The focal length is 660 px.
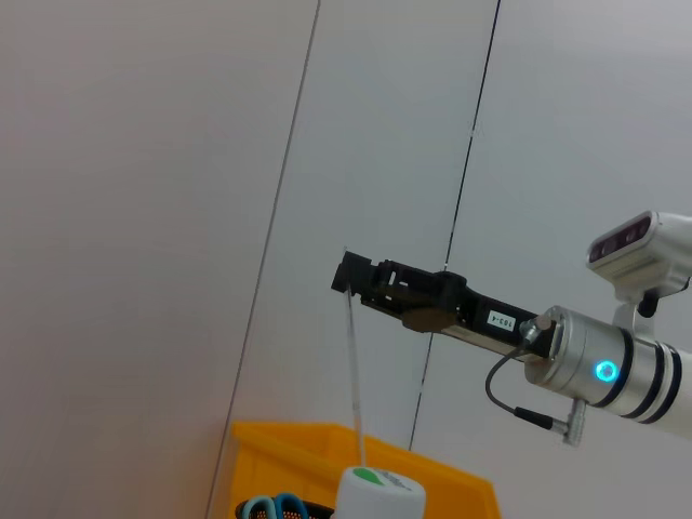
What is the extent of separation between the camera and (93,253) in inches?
18.44

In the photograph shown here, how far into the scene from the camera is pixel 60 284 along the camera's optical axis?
450 millimetres

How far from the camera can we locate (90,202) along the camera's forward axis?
0.461m

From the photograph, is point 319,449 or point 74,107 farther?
point 319,449

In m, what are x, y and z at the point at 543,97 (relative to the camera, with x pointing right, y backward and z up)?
(0.288, -0.935, 0.232)

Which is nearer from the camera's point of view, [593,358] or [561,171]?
[593,358]

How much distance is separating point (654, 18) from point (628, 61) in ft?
0.205

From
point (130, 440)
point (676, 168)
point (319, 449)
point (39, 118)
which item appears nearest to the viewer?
point (39, 118)

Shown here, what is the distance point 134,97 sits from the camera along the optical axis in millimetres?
479

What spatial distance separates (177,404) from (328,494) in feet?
0.483

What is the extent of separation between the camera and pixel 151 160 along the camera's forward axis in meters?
0.499

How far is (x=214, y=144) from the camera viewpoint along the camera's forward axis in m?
0.551

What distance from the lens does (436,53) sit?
857 millimetres

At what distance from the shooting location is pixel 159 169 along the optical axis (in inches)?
19.94

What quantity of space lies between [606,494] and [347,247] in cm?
45.0

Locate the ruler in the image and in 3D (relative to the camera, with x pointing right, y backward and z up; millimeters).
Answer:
(355,369), at (20, -792, -129)

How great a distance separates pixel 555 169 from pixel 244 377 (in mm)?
538

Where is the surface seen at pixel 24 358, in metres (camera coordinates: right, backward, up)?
(-0.206, -0.436, -0.063)
